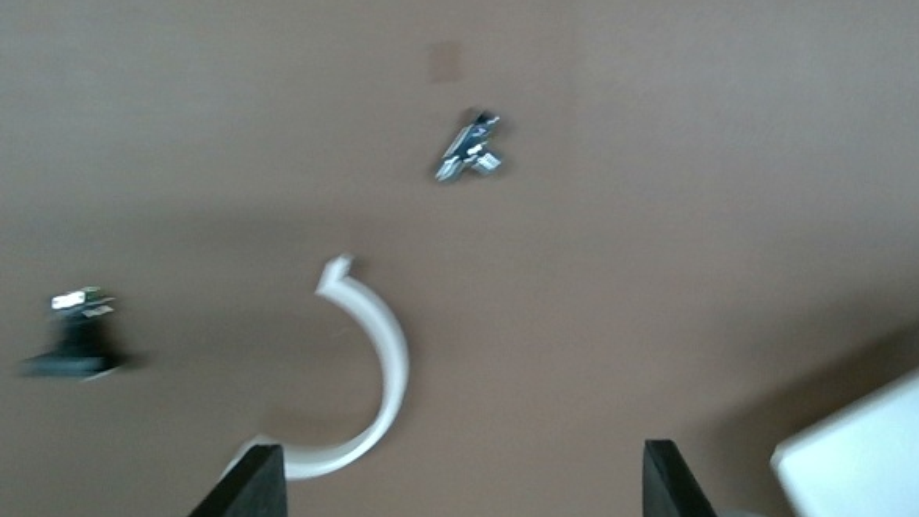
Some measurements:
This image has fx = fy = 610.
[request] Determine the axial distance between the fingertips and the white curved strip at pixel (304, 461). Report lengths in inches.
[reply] 12.0 in in the pointing direction.
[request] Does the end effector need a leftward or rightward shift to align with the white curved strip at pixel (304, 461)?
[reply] Left, that's it.
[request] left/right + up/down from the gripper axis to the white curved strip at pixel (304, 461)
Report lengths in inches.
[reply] You'd move 5.9 in to the left and 6.0 in down.
